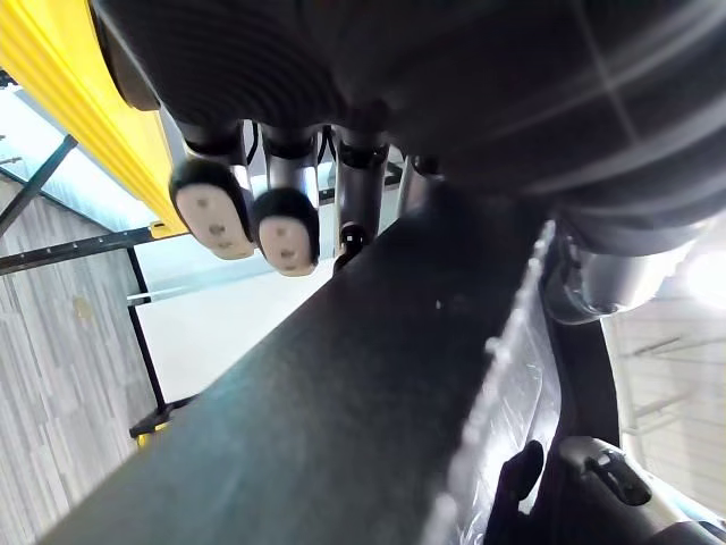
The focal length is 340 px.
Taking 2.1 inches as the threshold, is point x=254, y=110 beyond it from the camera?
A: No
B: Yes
B: Yes
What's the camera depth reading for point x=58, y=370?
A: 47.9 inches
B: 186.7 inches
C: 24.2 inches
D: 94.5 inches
A: 47.9 inches
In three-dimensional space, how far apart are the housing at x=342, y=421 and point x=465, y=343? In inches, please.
1.0 inches
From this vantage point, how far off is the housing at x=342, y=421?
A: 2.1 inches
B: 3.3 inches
A: 2.1 inches
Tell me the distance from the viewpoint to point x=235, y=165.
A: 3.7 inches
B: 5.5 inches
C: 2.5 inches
A: 3.7 inches
